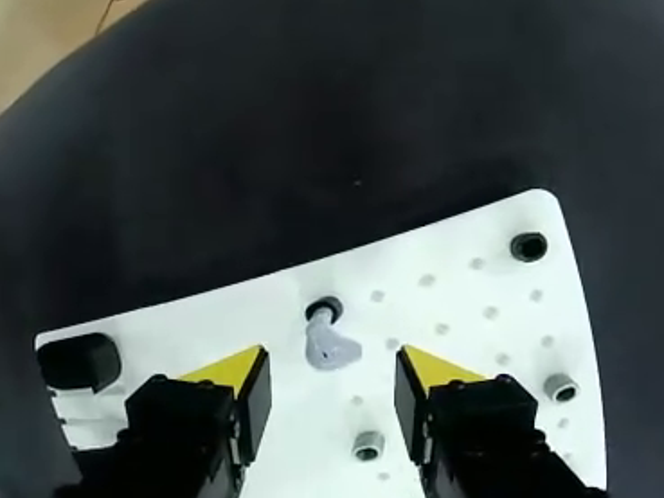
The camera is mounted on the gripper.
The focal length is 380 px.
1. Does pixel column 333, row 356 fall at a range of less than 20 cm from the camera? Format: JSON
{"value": true}
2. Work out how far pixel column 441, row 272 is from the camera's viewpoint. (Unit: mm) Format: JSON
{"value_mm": 139}
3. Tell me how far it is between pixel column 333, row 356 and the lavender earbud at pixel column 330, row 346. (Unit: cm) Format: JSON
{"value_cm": 0.4}
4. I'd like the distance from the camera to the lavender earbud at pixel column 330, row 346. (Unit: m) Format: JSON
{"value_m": 0.116}
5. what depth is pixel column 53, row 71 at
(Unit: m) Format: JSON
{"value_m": 0.202}
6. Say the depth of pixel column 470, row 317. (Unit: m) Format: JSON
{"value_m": 0.136}
